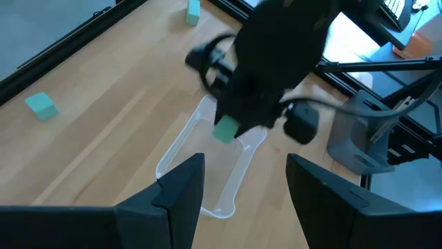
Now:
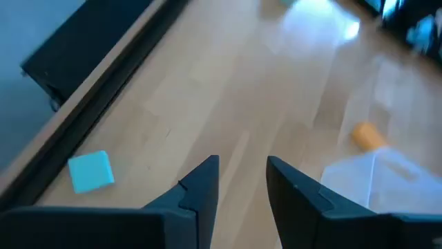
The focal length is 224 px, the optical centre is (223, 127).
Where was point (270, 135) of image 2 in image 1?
[160, 95]
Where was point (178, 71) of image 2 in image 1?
[104, 54]
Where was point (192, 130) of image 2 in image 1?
[106, 85]
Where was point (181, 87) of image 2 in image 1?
[104, 62]
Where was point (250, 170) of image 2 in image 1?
[140, 111]
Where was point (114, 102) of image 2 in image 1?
[59, 64]
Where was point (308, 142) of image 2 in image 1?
[188, 102]
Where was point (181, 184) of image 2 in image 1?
on the gripper
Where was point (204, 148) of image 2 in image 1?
[111, 95]
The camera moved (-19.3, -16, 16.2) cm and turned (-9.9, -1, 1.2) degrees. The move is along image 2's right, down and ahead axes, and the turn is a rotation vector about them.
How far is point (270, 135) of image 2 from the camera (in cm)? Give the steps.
Match in image 1: (160, 95)
Lens distortion: small
Without the rotation = (160, 95) rotated by (9.9, 1, -1.2) degrees = (161, 56)
Shift in x = 161 - 270 = -109 px
Pixels from centre = 161 - 223 = -62 px
Depth = (focal length * move right - pixels from centre * move ahead) / shift = (224 * (-19.3) - (-62) * 16.2) / (-109) = (-4323.2 - (-1004.4)) / (-109) = -3318.8 / (-109) = 30.4 cm
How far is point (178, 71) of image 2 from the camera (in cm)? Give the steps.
Match in image 1: (104, 54)
Lens distortion: small
Without the rotation = (104, 54) rotated by (9.9, 1, -1.2) degrees = (98, 12)
Shift in x = 98 - 178 = -80 px
Pixels from centre = 98 - 223 = -125 px
Depth = (focal length * move right - pixels from centre * move ahead) / shift = (224 * (-19.3) - (-125) * 16.2) / (-80) = (-4323.2 - (-2025)) / (-80) = -2298.2 / (-80) = 28.7 cm
